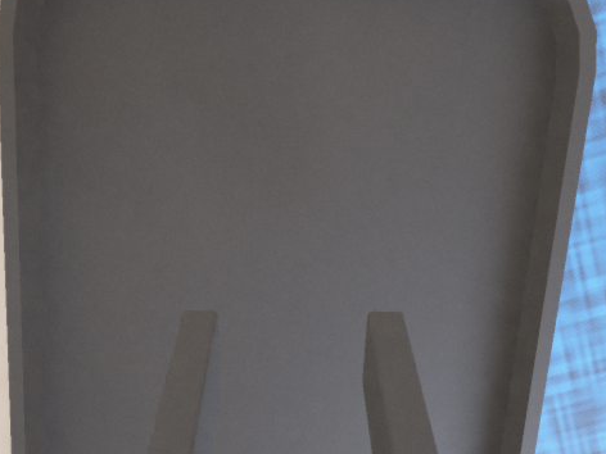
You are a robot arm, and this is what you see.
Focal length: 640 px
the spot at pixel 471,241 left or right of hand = right
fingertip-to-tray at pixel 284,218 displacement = left 0.1in, up 0.4in, forward 1.7in
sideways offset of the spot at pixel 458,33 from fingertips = right 1.7in
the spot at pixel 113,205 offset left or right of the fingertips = left 2.0in
